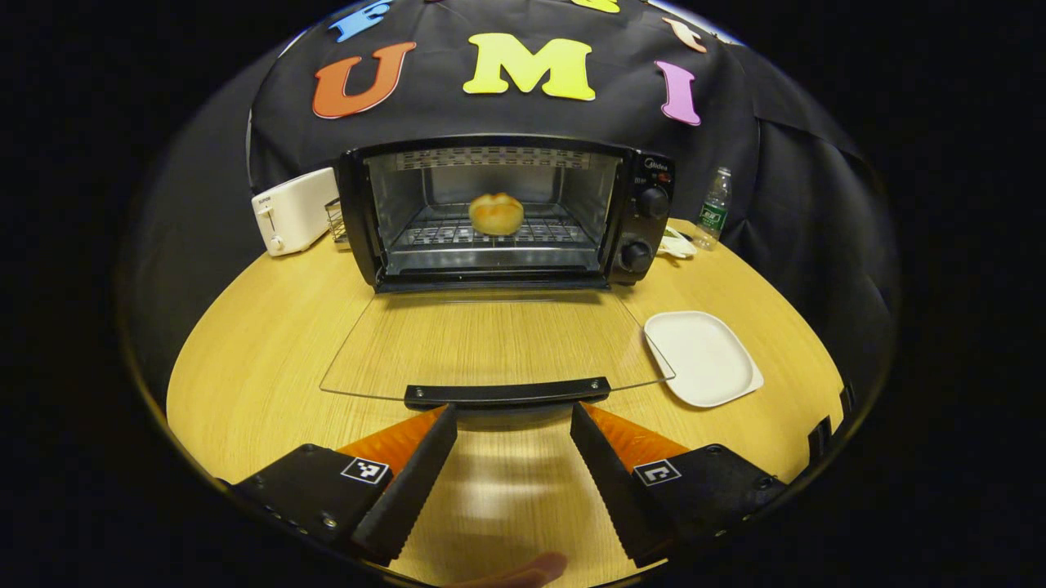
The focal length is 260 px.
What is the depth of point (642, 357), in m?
0.218
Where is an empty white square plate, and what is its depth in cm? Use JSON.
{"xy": [703, 358], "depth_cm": 21.1}
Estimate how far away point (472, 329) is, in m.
0.248
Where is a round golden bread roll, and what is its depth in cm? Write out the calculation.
Pixel: (496, 213)
Edges: (468, 214), (525, 214)
Size in pixels = 525 - 468 = 57 px
Real size ≈ 6.7 cm
Distance = focal length * real size / size in pixels = 260 * 6.7 / 57 = 30.6 cm
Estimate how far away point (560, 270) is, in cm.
28.0
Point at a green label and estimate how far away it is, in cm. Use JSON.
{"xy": [714, 209], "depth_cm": 37.4}
